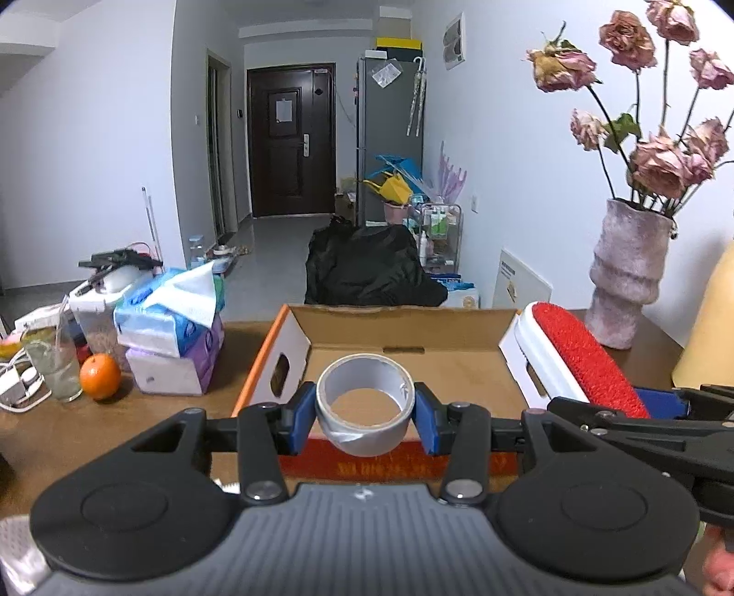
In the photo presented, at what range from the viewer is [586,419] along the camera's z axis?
135 millimetres

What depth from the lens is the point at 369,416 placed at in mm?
372

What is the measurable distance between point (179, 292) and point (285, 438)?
14.03 inches

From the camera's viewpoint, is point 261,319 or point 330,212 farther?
point 330,212

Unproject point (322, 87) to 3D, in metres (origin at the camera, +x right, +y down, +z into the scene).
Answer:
(-0.571, -2.892, 3.857)

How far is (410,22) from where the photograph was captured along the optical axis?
8.611 ft

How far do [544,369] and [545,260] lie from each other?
1.113 meters

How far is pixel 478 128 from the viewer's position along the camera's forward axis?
1.593 metres

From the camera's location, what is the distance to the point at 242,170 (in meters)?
4.059

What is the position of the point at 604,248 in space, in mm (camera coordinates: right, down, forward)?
(389, -93, 455)

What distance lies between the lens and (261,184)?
14.354 feet

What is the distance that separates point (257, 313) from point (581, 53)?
215.7 cm

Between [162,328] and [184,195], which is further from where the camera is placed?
[184,195]

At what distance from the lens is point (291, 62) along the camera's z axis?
11.851 ft

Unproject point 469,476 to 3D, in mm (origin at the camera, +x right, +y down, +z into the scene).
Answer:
(22, 36, 64)

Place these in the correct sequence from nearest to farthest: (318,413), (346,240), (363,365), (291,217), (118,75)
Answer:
1. (318,413)
2. (363,365)
3. (346,240)
4. (118,75)
5. (291,217)

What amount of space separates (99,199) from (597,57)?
325.5 centimetres

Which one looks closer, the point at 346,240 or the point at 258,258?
the point at 346,240

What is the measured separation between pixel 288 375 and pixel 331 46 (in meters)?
4.727

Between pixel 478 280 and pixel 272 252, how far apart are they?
82.60 inches

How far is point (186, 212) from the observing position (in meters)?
2.509

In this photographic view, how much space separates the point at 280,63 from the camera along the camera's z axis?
141.52 inches

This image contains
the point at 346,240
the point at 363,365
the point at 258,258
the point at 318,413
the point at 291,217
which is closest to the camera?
the point at 318,413
